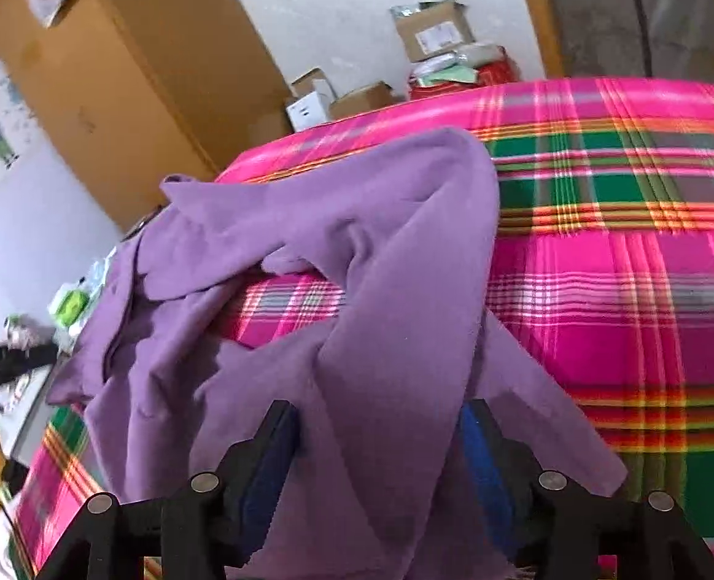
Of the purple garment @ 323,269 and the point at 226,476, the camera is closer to the point at 226,476.
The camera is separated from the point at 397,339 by sixteen centimetres.
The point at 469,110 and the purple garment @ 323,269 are twenty-eight centimetres apart.
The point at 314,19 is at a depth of one hundred fifteen centimetres.
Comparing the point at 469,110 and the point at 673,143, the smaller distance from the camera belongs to the point at 673,143.
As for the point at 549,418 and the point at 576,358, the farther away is the point at 576,358.
